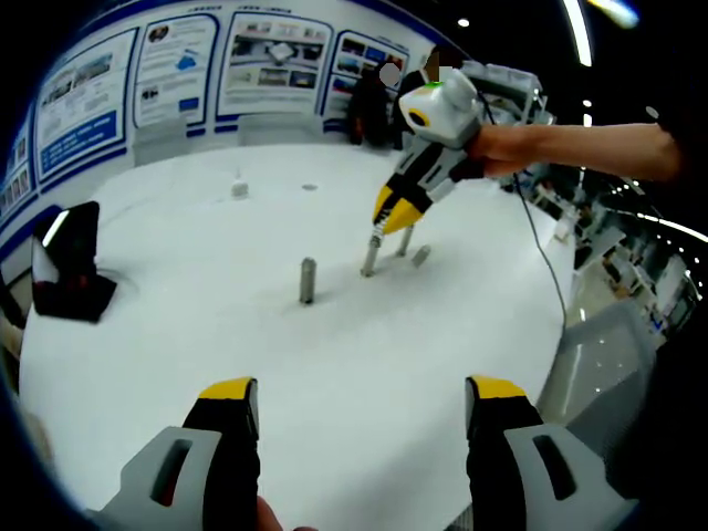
- Determine whether the surface at (259,111) is positioned at a distance of less than 0.7 metres from the camera.
- no
- Depth reading at the surface at (451,429) (meters)? No need to be exact. Reply in plain English.
- In camera coordinates, the surface at (451,429) has a depth of 0.17 metres.
- does the camera sit more than 0.4 metres from the surface at (398,366)
- no
